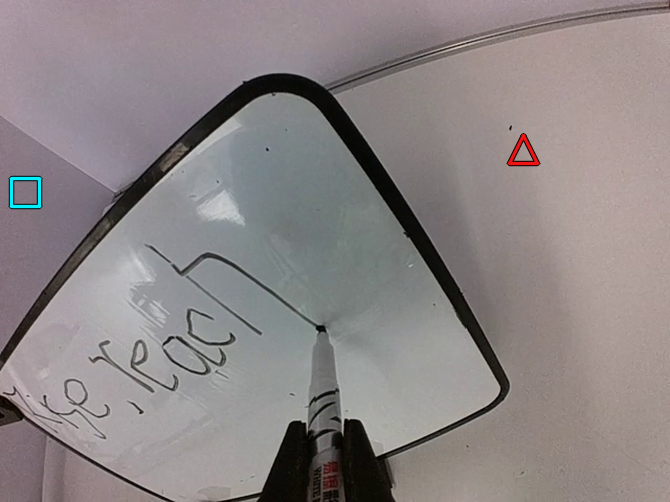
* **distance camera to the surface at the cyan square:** 577 mm.
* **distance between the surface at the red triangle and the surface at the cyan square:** 868 mm.
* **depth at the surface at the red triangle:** 264 mm.
